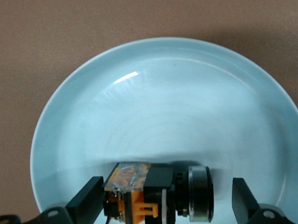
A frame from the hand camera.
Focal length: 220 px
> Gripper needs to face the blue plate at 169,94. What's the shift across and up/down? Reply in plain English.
The offset is 0.2 cm to the right and 7.2 cm up.
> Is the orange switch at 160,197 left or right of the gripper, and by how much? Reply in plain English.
From here, 0.2 cm to the left.
